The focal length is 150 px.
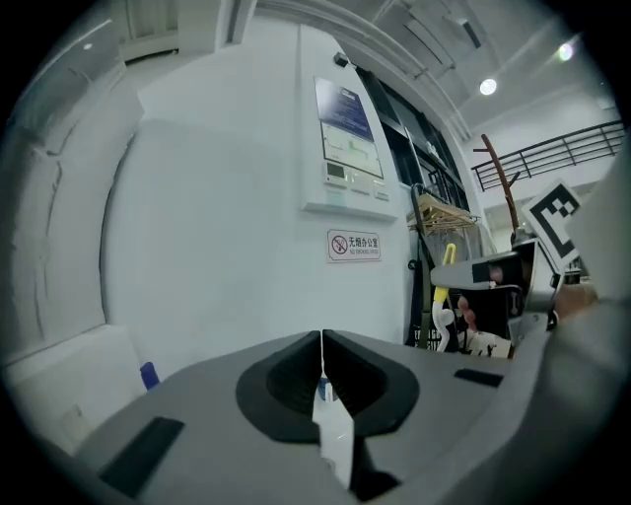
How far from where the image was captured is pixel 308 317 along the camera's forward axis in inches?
16.66

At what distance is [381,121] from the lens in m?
1.20

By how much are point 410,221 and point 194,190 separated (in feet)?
2.85

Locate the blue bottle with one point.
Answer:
(149, 375)

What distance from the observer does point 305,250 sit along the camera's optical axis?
1.473 feet

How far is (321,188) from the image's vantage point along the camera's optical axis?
44.7 centimetres

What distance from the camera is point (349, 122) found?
1.831 feet

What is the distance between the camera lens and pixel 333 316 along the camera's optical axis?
459 mm

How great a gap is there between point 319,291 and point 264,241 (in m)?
0.22

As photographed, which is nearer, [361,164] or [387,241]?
[361,164]

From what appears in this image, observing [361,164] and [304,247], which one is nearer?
[304,247]

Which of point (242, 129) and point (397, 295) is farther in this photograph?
point (397, 295)

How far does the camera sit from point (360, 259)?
537 millimetres

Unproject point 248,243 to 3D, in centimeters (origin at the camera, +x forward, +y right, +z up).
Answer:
(37.9, -18.5, 3.0)

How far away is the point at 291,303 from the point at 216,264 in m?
0.23

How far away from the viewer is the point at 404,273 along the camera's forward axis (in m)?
0.60

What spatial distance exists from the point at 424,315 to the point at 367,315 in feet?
0.78

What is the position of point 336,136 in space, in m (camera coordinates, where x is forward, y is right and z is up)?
(0.508, 0.077, 0.478)
